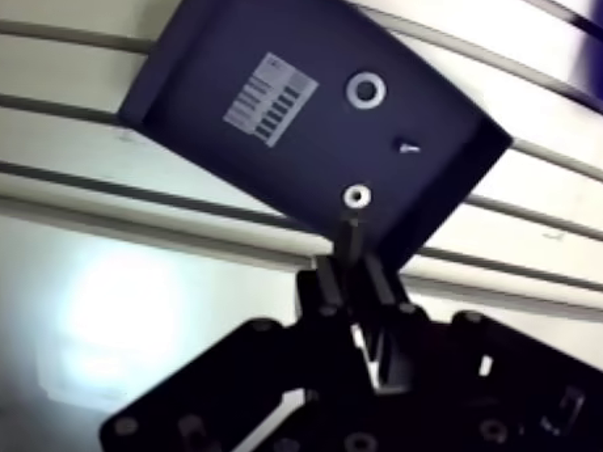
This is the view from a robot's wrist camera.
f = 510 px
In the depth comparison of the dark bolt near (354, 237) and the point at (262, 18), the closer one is the dark bolt near (354, 237).
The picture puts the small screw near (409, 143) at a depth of 31.6 centimeters.
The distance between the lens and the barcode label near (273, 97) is 29.3 centimeters.
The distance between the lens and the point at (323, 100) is 29.7 centimeters.
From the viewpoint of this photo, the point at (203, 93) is 28.8 centimeters away.
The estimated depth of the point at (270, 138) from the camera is 30.7 centimeters.
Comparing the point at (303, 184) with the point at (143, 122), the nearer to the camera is the point at (143, 122).
